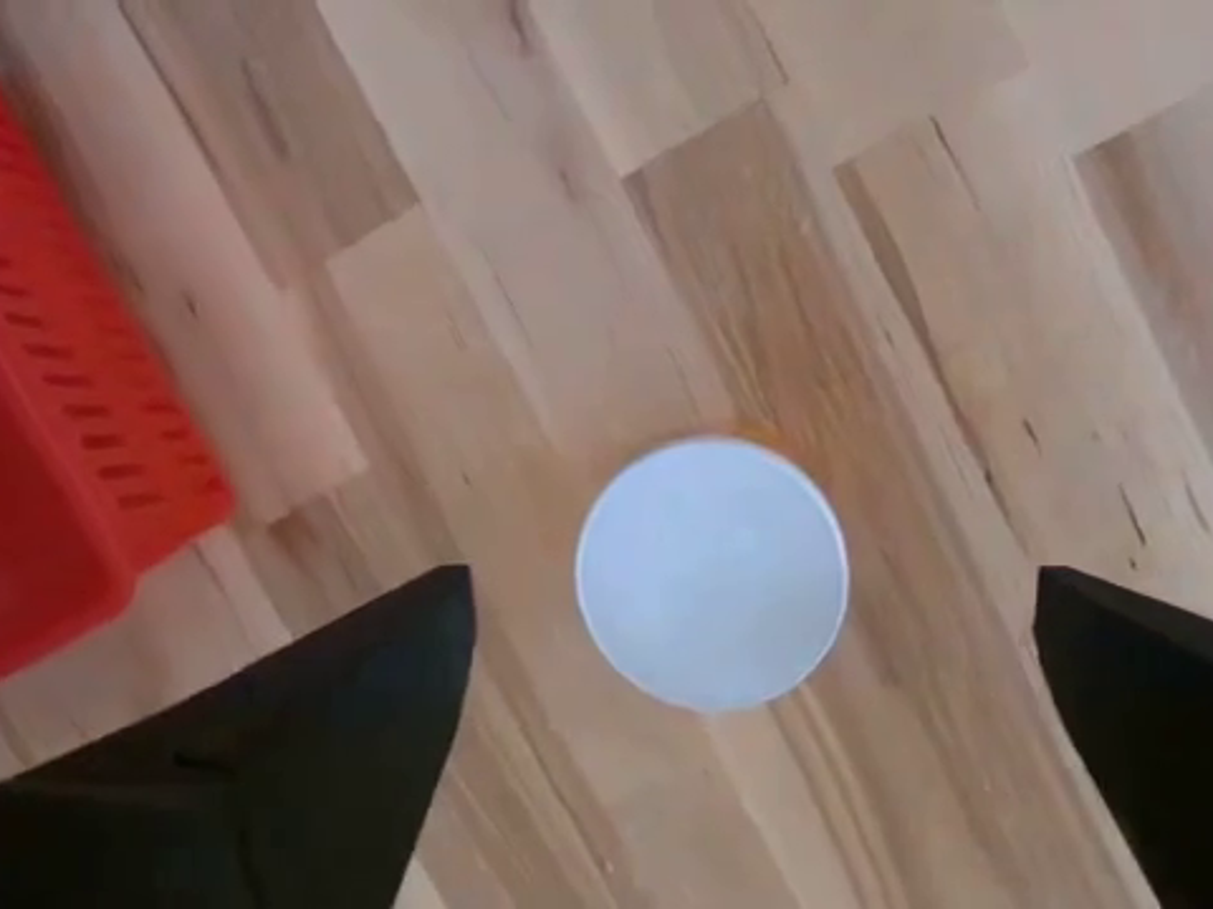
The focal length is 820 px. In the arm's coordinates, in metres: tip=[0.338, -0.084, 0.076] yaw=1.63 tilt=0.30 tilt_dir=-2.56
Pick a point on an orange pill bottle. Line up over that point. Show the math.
Orange pill bottle: at (713, 574)
Spot straight below the gripper: (774, 558)
Error right in the picture ~ -0.010 m
Error up in the picture ~ -0.003 m
Picture right, in the arm's axes = (cos(yaw), sin(yaw)) = (cos(1.63), sin(1.63)) = (-0.059, 0.998)
Picture up, in the arm's axes = (-sin(yaw), cos(yaw)) = (-0.998, -0.059)
Move = error right * picture right + error up * picture up = -0.010 * (-0.059, 0.998) + (-0.003) * (-0.998, -0.059) = (0.004, -0.010) m
Target = tip + move = (0.338, -0.084) + (0.004, -0.010) = (0.342, -0.094) m
Distance to move = sqrt(0.004**2 + (-0.010)**2) = 0.011 m
Lined up to begin with (within 0.02 m)? 0.011 < 0.02, so yes
